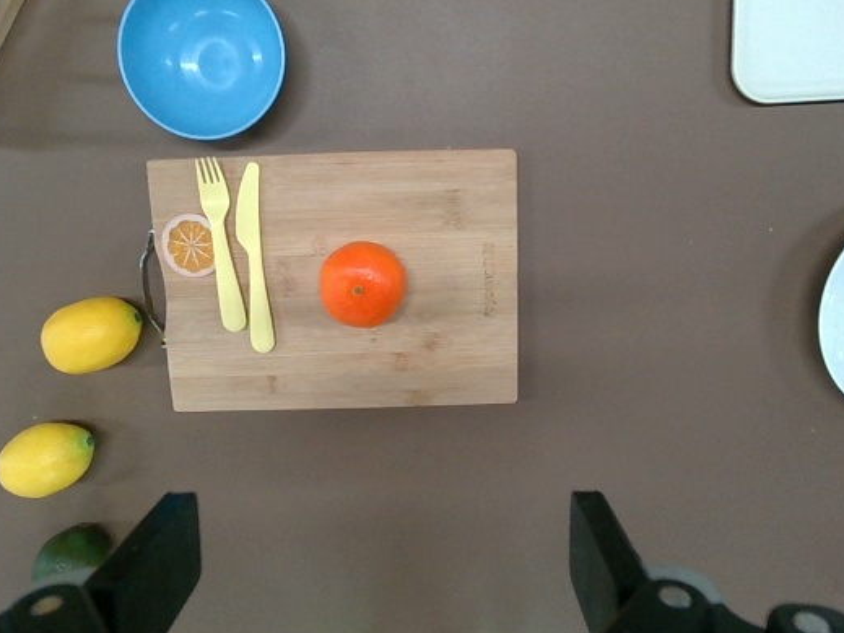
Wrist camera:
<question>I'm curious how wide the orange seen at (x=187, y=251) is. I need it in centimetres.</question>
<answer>Around 4.6 centimetres, I'd say.</answer>
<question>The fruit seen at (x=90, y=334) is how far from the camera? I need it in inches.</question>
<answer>Maybe 21.3 inches.</answer>
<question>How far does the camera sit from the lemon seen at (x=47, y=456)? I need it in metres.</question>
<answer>About 0.558 metres from the camera.</answer>
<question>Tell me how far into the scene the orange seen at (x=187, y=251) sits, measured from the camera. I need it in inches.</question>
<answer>It's 22.3 inches away.</answer>
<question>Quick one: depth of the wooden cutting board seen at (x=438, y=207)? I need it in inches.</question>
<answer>Around 22.2 inches.</answer>
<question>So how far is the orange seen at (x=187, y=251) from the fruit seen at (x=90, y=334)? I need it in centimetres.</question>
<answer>Close to 10.7 centimetres.</answer>
